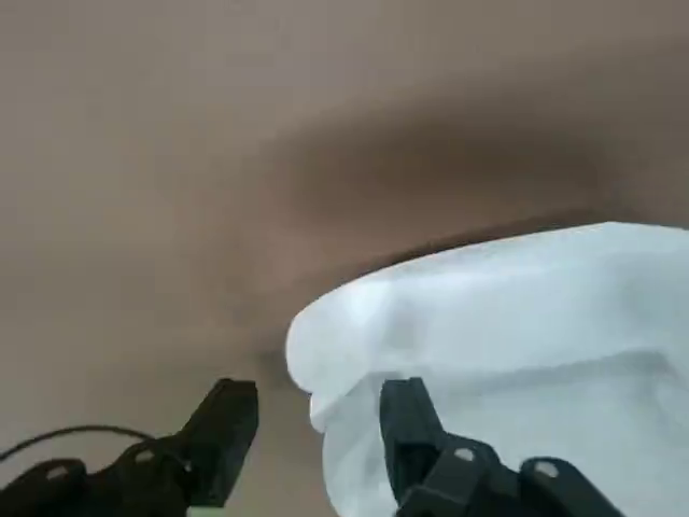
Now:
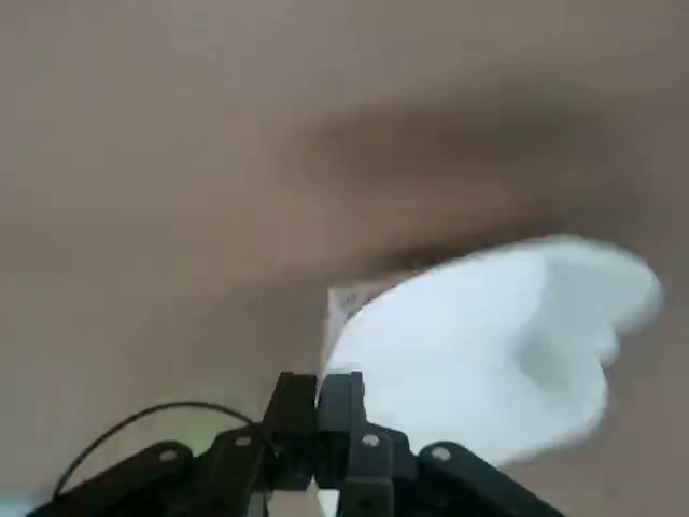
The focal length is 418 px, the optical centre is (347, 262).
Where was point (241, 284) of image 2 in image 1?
[205, 288]
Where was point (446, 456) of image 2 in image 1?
on the gripper
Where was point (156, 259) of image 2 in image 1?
[95, 258]
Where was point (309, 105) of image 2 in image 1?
[279, 26]
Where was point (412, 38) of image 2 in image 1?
out of view
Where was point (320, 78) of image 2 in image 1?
out of view
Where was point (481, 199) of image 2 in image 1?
[521, 150]
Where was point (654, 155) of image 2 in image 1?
out of view
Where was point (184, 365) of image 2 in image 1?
[142, 398]
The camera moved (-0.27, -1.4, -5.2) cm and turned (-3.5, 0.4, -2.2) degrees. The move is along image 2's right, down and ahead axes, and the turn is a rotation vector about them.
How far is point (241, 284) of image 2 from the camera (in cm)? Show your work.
Match in image 1: (205, 288)
Lens distortion: small
With the camera's turn undone = (205, 288) rotated by (3.5, -0.4, 2.2) degrees = (202, 257)
Shift in x = 202 - 241 = -39 px
Pixels from centre = 202 - 347 = -145 px
Depth = (focal length * move right - pixels from centre * move ahead) / shift = (418 * (-0.27) - (-145) * (-5.2)) / (-39) = (-112.86 - 754) / (-39) = -866.86 / (-39) = 22.2 cm
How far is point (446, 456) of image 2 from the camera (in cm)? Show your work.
Match in image 1: it moves with the camera, so can't triangulate
Depth by eye ≈ 9.7 cm
